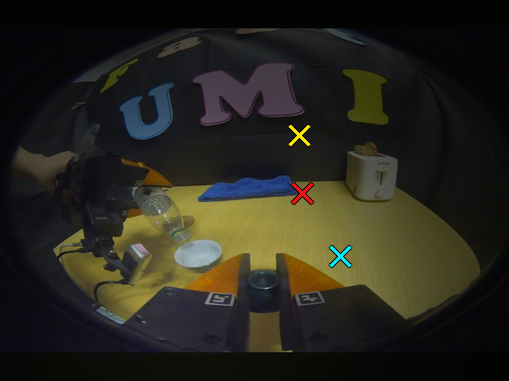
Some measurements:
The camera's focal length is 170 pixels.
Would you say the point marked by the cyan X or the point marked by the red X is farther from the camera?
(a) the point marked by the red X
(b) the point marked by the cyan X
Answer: a
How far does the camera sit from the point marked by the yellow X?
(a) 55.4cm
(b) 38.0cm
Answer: a
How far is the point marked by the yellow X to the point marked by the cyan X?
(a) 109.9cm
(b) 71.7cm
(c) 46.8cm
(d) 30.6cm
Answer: c
